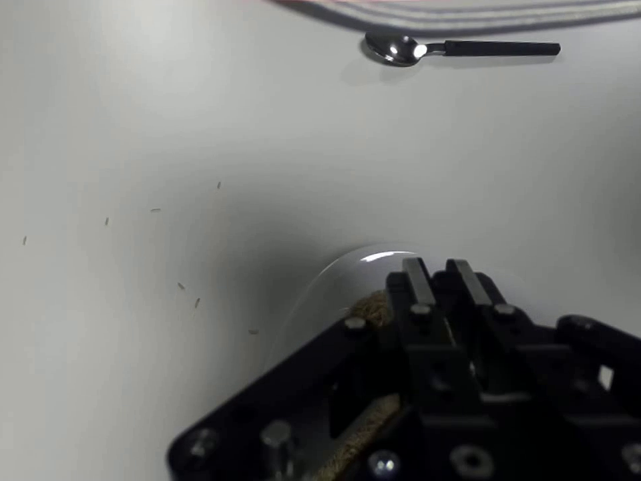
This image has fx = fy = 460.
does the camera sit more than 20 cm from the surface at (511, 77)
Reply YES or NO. YES
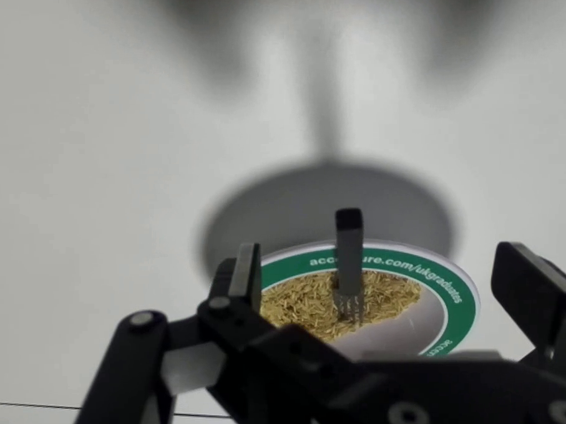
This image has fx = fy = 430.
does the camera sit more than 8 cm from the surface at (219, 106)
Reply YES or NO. YES
